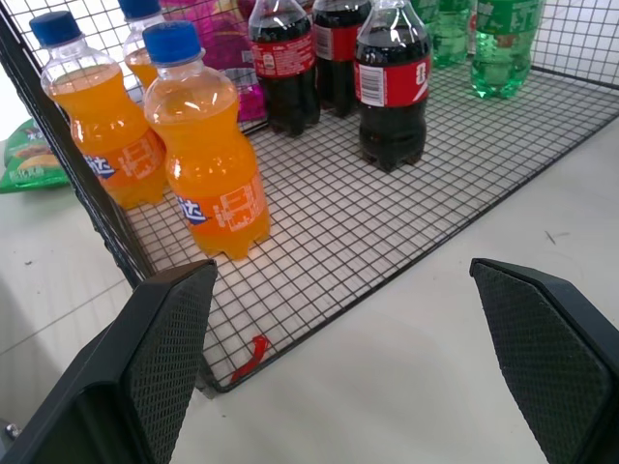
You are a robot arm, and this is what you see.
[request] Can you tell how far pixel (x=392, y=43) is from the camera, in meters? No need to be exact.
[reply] 0.28 m
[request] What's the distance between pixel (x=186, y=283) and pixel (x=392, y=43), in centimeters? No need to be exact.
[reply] 27 cm
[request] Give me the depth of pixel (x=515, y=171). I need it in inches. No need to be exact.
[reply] 13 in
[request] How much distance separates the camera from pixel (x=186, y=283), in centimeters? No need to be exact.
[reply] 8 cm
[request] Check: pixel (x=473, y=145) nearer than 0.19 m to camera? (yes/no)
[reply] no
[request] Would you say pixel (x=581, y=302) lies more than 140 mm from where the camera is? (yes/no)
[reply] no
